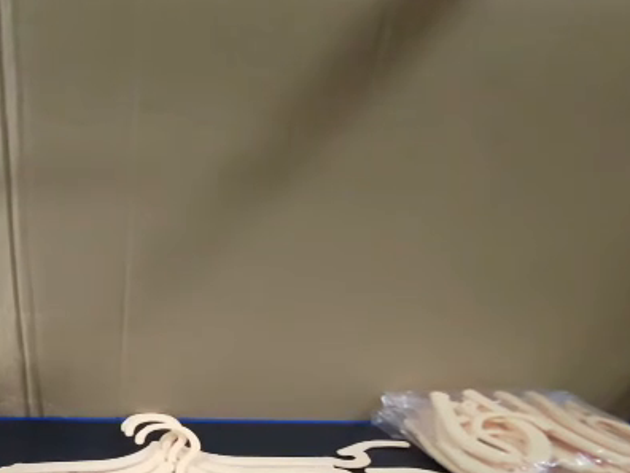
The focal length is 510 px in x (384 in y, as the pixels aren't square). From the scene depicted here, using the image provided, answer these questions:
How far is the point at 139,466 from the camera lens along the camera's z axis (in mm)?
307

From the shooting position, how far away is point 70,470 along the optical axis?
0.948 feet

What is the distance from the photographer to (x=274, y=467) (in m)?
0.353

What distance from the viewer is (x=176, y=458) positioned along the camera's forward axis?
332mm

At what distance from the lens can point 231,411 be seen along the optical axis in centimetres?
45.5

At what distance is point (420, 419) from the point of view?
1.666 ft

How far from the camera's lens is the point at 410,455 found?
17.18 inches
